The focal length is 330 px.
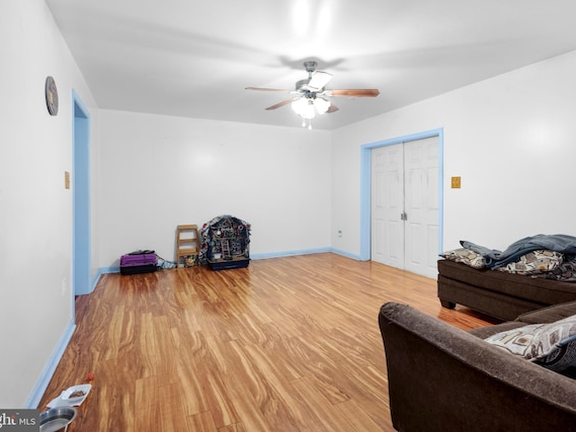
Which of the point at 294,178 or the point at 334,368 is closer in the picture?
the point at 334,368

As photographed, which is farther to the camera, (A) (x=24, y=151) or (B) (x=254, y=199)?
(B) (x=254, y=199)

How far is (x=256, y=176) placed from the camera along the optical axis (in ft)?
20.4

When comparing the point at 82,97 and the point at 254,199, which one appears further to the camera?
the point at 254,199

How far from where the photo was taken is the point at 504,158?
3575 millimetres

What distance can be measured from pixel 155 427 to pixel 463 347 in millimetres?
1595

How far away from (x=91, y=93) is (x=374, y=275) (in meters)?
4.60

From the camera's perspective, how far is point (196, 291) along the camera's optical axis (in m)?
4.18

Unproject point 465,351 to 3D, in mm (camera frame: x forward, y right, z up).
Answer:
(1019, 554, -424)

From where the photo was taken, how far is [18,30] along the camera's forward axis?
1832 millimetres

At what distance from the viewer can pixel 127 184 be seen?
5.31 m

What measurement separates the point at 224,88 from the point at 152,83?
2.74 feet

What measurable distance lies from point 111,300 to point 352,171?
4.41 meters

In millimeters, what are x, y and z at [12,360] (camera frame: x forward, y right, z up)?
(1647, -1359, -715)

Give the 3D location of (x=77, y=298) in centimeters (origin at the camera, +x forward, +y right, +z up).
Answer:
(392, -248, -98)

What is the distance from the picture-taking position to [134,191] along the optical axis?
5352 millimetres

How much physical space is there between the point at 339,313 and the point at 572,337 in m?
2.49

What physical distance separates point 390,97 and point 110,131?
423cm

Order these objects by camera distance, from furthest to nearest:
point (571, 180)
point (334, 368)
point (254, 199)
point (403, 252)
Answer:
point (254, 199)
point (403, 252)
point (571, 180)
point (334, 368)

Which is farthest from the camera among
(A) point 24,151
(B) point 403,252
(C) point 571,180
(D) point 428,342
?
(B) point 403,252

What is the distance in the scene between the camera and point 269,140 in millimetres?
6284

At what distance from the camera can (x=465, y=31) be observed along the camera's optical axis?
8.67 ft

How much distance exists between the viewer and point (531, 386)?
33.1 inches
